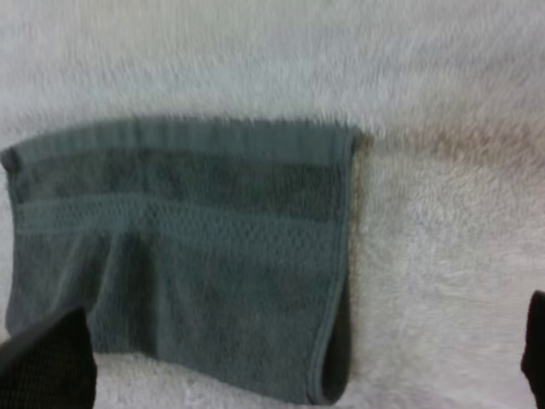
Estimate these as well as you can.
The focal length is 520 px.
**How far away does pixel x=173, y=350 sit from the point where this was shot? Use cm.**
32.6 centimeters

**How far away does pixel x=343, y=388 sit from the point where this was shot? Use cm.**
26.3 centimeters

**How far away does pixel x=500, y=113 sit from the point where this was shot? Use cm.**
21.7 centimeters

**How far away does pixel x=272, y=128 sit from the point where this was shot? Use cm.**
27.7 centimeters

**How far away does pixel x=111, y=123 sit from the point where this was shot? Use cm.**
34.3 centimeters

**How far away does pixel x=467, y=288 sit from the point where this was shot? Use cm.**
22.8 centimeters

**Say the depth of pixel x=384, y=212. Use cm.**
24.6 centimeters

